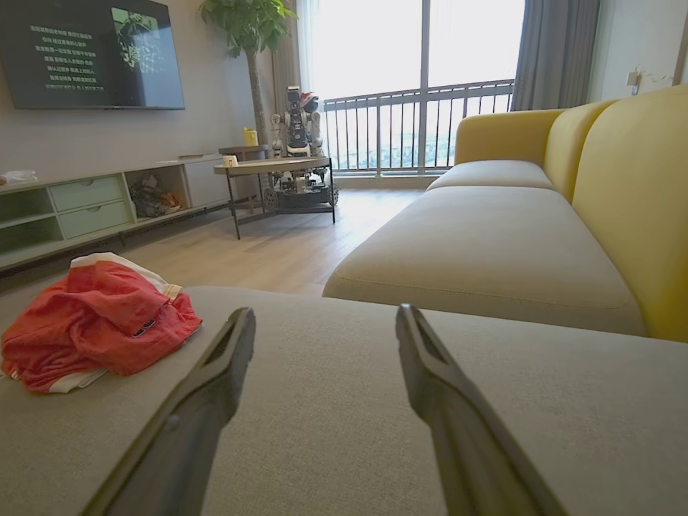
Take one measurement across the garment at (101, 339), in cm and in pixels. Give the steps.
Real size ≈ 13.8 cm
Edges: (50, 287), (134, 373)
Size in pixels = √((134 − 50)² + (373 − 287)²) = 120 px
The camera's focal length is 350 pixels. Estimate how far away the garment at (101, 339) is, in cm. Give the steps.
Depth = focal length × real size ÷ size in pixels = 350 × 13.8 ÷ 120 = 40.2 cm
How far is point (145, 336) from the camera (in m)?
0.40
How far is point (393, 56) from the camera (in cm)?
336.1
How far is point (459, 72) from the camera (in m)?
3.18
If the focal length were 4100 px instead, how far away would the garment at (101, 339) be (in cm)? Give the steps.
Depth = focal length × real size ÷ size in pixels = 4100 × 13.8 ÷ 120 = 471.5 cm
